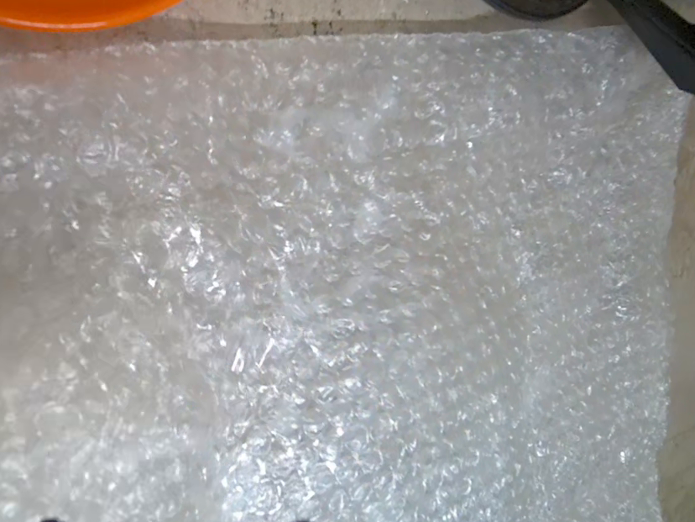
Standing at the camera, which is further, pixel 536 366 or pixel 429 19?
pixel 536 366

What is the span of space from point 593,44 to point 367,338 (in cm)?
18.4

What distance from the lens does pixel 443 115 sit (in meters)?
0.24

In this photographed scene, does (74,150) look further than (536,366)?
No

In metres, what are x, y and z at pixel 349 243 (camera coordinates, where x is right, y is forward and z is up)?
(-0.001, 0.214, 0.006)

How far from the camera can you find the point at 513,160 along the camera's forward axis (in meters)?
0.28

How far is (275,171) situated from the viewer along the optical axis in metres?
0.19

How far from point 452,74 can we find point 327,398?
0.13 metres

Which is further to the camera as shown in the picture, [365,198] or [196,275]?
[365,198]

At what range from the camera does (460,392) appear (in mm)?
270

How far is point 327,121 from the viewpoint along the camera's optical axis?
0.657ft

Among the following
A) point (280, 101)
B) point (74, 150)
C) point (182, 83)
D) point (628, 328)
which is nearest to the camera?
point (74, 150)

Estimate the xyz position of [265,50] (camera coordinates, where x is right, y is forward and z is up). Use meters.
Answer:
(-0.026, 0.179, 0.063)

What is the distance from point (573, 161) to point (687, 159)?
4.81 inches

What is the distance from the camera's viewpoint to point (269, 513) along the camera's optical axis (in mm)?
202

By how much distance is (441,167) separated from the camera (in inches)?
9.64

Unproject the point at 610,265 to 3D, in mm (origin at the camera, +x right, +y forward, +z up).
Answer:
(129, 350, -1)

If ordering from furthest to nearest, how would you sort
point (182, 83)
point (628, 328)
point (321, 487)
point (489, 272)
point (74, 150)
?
1. point (628, 328)
2. point (489, 272)
3. point (321, 487)
4. point (182, 83)
5. point (74, 150)

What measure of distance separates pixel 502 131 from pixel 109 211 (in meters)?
0.18

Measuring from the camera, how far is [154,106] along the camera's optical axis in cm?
15.3

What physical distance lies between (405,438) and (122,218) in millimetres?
151

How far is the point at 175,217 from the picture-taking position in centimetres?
16.2
